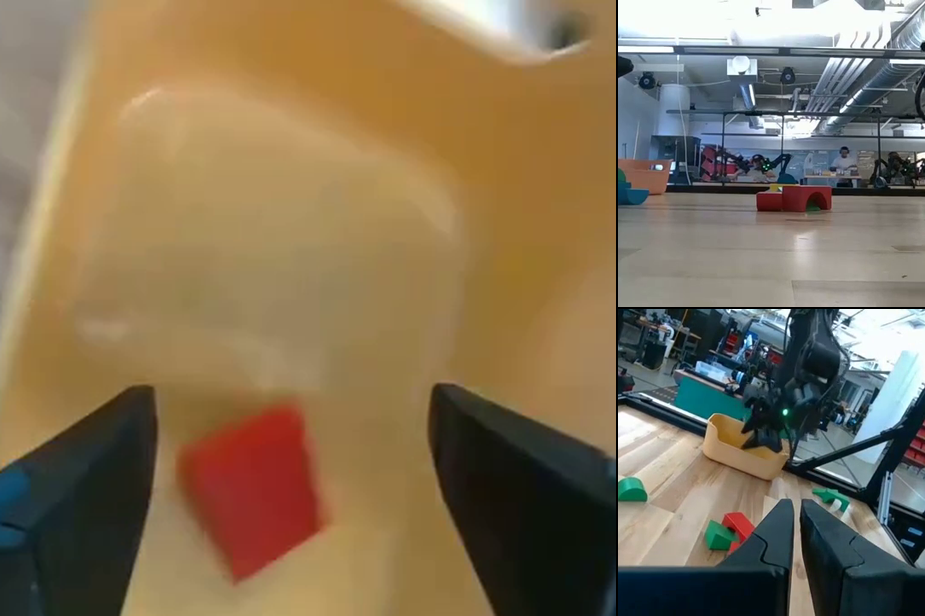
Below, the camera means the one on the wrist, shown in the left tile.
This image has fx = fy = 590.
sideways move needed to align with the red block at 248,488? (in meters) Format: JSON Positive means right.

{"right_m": -0.010}

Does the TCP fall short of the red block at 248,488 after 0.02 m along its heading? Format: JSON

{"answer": true}

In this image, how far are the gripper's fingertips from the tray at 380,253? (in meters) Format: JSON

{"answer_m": 0.083}

